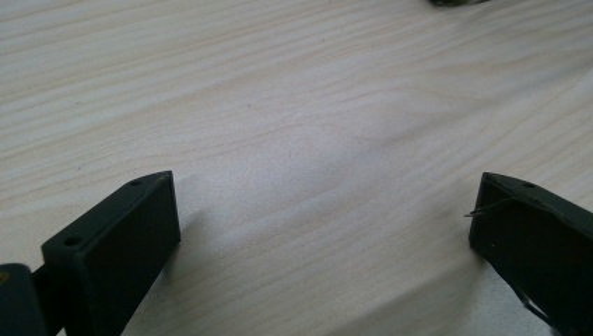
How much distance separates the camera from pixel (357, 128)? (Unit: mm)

119 mm

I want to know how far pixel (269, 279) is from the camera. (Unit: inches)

3.7 in

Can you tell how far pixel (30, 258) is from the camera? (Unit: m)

0.098 m

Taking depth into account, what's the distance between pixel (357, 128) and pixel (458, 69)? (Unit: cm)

5.6 cm

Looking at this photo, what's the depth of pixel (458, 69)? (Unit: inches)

5.2 in

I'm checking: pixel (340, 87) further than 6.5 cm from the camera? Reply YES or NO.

YES

